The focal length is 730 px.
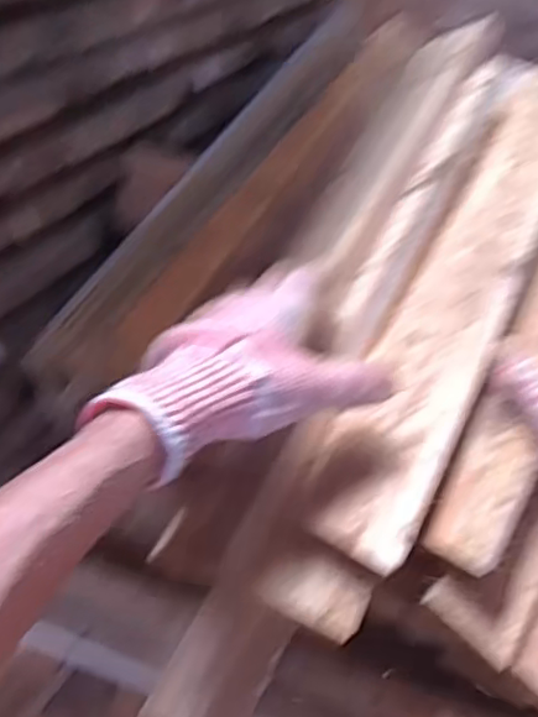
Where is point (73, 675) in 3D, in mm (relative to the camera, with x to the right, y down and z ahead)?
(-145, 235, 535)

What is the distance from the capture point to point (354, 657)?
0.492 m

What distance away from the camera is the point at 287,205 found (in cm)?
59.8

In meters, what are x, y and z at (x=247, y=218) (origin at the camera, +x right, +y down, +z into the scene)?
(-0.016, -0.107, 0.557)

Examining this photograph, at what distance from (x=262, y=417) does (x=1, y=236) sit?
10.62 inches

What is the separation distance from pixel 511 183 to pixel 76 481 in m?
0.425

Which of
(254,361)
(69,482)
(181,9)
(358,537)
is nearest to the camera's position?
(69,482)

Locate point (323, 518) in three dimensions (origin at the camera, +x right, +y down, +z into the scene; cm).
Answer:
(2.9, 8.7, 39.2)

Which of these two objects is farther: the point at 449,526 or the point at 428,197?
the point at 428,197

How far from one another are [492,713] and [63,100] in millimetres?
520

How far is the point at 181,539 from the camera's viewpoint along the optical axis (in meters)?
0.414

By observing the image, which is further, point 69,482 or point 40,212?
point 40,212

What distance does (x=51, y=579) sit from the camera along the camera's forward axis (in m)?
0.295

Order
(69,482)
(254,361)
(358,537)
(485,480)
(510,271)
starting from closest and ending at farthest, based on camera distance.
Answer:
1. (69,482)
2. (254,361)
3. (358,537)
4. (485,480)
5. (510,271)

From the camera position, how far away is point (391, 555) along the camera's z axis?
1.287 feet

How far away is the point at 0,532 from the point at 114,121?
1.255ft

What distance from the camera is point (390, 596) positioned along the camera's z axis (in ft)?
1.623

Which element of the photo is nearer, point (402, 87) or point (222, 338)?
point (222, 338)

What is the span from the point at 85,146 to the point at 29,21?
89 millimetres

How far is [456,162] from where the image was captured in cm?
57.7

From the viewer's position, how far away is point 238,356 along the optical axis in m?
0.356

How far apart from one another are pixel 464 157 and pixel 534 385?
0.210 metres

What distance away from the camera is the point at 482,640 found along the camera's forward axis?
1.388 feet
